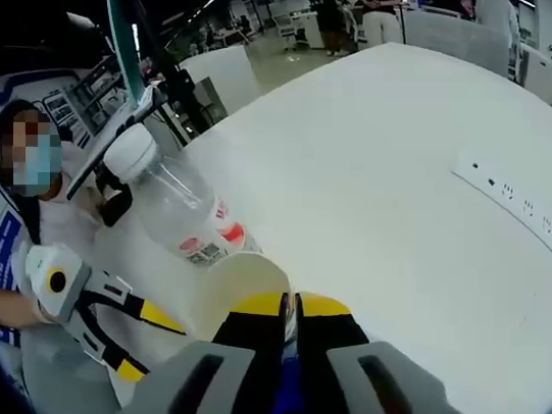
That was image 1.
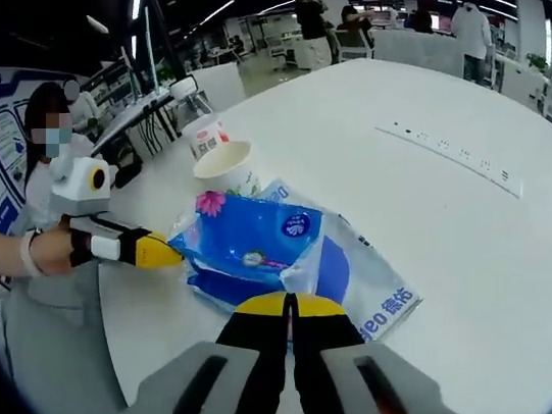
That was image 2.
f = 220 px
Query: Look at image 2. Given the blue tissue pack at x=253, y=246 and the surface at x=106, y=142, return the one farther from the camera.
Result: the surface at x=106, y=142
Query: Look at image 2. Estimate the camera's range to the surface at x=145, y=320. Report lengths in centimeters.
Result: ~20.6 cm
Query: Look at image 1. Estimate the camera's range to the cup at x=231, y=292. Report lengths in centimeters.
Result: ~14.3 cm
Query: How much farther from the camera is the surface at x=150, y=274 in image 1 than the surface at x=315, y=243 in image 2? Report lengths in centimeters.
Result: 11.4 cm
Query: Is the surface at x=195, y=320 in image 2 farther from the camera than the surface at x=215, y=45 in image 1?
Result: no
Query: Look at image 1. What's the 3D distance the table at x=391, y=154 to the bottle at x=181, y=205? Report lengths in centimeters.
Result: ~25.8 cm
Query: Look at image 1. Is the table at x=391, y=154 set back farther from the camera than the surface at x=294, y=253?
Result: yes
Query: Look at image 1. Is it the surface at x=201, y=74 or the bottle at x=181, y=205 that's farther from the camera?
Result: the surface at x=201, y=74
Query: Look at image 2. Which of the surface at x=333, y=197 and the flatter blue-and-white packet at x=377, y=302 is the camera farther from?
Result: the surface at x=333, y=197
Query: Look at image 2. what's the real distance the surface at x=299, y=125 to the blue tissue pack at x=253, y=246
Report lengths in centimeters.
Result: ~32.0 cm
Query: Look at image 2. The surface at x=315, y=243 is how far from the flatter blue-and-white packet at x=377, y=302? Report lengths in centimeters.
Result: ~7.9 cm
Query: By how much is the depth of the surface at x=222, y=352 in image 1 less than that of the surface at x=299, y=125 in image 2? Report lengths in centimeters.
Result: 35.6 cm
